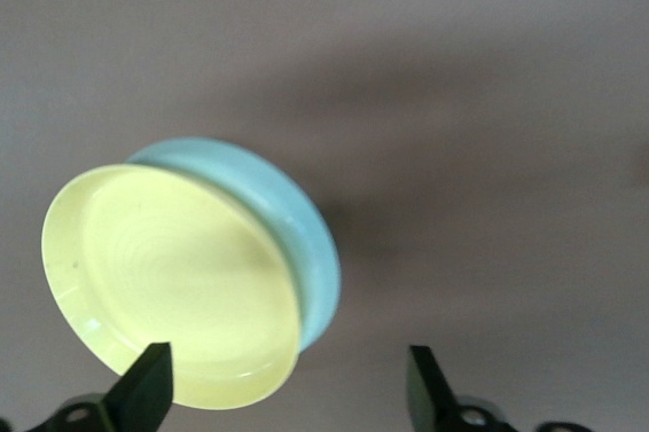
What's the lateral misalignment of the yellow plate @ (155, 257) relative to the jaws? -> Left by 0.088 meters.
how far do the fingers have to go forward to get to the yellow plate @ (155, 257) -> 0.103 meters.
